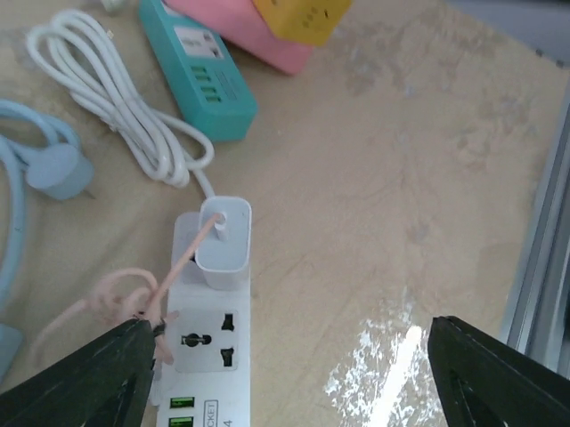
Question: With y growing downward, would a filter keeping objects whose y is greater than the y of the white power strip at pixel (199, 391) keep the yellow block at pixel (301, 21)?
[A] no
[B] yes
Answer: [A]

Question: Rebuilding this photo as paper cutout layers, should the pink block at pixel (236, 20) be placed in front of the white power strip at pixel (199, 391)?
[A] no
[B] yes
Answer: [A]

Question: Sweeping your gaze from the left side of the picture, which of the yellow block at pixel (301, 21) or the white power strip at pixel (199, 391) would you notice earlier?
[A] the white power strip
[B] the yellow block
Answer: [A]

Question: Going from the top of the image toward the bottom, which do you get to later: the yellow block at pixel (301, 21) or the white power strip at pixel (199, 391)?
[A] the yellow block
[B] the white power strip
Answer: [B]

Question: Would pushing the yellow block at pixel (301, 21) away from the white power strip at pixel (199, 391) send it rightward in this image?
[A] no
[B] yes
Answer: [B]

